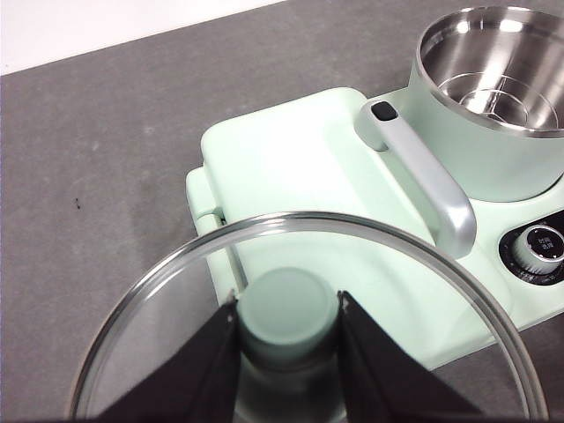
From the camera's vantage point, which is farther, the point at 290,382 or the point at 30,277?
the point at 30,277

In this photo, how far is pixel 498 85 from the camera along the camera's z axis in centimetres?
37.8

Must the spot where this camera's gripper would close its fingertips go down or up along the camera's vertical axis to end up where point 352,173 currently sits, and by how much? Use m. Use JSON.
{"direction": "up", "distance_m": 0.062}

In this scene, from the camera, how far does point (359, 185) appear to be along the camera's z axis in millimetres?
320

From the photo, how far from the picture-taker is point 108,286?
1.238 feet

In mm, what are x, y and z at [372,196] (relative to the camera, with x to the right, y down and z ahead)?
(65, -12, 313)

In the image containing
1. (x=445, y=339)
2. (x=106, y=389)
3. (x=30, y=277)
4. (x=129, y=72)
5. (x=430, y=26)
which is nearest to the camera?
(x=106, y=389)

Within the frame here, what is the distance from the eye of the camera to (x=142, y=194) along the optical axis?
1.440 feet

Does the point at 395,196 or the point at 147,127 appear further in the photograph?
the point at 147,127

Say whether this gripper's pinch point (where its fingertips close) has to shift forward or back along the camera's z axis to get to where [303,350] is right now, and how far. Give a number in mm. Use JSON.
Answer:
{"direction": "back", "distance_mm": 21}

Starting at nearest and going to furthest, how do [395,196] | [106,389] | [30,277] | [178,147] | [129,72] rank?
[106,389]
[395,196]
[30,277]
[178,147]
[129,72]

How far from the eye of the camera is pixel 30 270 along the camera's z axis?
39.1 centimetres

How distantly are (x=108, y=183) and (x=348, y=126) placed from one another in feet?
0.899

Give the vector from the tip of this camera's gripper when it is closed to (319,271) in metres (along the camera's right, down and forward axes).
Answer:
(0.018, 0.007, 0.123)

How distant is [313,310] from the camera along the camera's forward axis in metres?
0.107

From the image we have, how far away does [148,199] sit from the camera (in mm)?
435

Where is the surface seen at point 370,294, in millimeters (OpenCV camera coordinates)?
(54, 55, 264)

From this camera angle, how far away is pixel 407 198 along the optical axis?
0.306m

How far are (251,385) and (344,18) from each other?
0.618m

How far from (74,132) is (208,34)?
9.75 inches

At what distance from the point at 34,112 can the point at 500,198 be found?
554mm

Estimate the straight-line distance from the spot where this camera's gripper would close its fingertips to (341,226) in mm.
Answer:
79

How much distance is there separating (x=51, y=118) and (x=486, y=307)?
0.545m

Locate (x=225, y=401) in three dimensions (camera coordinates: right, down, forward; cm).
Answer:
(-1.4, 4.3, 9.2)

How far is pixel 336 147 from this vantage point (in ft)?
1.134

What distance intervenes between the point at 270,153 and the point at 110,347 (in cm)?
22.2

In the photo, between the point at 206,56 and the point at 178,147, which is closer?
the point at 178,147
